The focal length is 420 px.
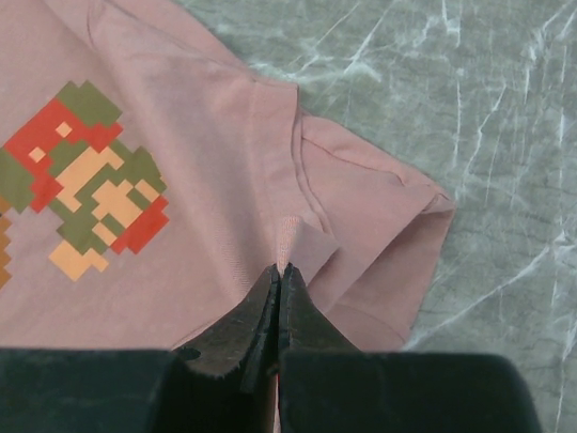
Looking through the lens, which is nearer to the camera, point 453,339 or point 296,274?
point 296,274

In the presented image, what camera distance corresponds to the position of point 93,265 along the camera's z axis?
238 millimetres

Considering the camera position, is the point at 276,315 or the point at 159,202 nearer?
the point at 276,315

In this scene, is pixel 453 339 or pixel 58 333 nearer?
pixel 58 333

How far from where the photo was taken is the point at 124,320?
9.31 inches

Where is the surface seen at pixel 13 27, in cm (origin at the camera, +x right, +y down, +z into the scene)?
(-16.0, -11.0, 24.8)

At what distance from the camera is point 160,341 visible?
23.6 cm

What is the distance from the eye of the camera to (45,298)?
9.22 inches

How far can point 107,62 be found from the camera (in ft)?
0.789

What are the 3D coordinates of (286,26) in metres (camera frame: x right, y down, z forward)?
(-0.001, -0.120, 0.267)

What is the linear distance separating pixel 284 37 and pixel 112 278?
7.04 inches

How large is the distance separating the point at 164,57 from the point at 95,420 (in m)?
0.239

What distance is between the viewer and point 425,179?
0.839ft

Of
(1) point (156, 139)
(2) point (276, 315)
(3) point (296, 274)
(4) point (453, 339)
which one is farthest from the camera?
(4) point (453, 339)

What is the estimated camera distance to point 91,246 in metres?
0.239

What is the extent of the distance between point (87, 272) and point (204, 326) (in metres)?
0.073

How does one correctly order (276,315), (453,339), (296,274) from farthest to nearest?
(453,339) > (296,274) > (276,315)

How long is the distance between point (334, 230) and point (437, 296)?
8.2cm

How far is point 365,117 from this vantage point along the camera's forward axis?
0.265m

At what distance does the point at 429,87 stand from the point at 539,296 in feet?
0.498

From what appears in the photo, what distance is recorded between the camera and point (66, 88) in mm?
247

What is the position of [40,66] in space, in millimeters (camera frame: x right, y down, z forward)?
(-145, -87, 247)
